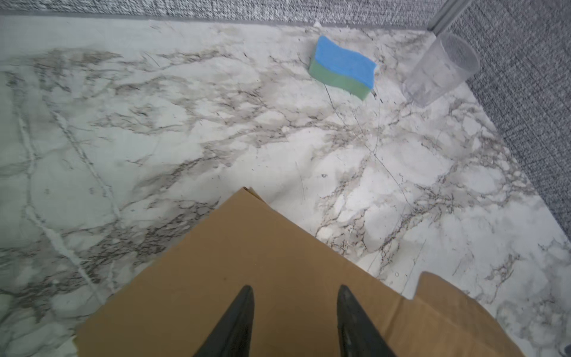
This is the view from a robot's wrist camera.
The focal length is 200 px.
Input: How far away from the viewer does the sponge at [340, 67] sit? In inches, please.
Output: about 12.7 in
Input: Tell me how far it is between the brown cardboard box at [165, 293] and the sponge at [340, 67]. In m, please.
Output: about 0.351 m
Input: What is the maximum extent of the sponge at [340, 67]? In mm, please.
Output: about 109 mm
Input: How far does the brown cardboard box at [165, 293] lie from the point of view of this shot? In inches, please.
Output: about 5.8 in
